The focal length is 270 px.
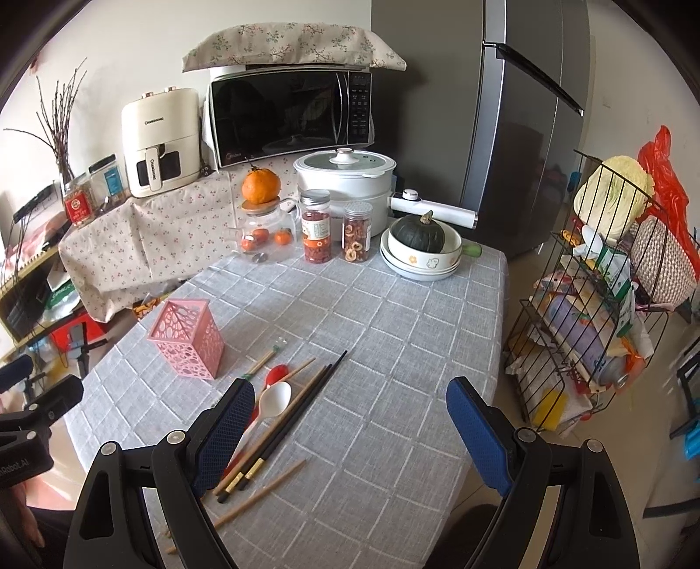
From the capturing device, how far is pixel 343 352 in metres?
0.403

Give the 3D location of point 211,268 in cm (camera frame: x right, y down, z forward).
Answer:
(-31.7, -8.9, 54.7)

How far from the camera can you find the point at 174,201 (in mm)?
572

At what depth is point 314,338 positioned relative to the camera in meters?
0.422

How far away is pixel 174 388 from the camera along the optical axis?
337mm

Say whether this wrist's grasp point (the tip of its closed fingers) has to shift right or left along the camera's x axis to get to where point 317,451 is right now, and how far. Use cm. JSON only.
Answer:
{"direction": "left", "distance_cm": 4.3}

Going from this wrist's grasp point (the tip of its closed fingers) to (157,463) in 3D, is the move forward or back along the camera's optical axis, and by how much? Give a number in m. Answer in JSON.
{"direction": "back", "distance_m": 0.076}

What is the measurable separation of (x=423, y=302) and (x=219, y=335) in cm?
35.5

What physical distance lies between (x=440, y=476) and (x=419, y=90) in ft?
3.175

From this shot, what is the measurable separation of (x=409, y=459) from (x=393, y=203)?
51.3 cm

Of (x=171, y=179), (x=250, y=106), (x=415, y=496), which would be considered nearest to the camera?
(x=415, y=496)

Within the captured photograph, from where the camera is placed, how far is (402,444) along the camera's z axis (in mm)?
302

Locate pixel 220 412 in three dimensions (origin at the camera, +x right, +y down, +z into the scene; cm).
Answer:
(-4.6, 3.6, 8.1)

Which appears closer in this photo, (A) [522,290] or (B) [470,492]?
(B) [470,492]

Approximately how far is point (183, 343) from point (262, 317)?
17.5cm

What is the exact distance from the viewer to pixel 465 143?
1.997ft

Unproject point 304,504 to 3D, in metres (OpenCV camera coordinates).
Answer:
(-0.053, 0.223, 0.245)

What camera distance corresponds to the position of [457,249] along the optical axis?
18.97 inches

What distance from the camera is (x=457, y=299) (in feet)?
1.609

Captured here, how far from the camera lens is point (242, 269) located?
1.777 feet

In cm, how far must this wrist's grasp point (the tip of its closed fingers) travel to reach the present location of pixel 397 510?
22.9

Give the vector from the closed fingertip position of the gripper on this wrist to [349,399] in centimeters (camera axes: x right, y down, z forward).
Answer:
(-0.4, 8.6, 21.8)

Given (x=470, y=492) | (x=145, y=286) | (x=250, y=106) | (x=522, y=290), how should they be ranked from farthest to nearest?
(x=522, y=290) → (x=145, y=286) → (x=250, y=106) → (x=470, y=492)

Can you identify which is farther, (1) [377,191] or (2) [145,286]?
(2) [145,286]

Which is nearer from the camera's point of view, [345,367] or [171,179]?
[345,367]

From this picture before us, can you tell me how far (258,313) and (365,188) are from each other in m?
0.324

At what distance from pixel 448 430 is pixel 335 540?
19.9cm
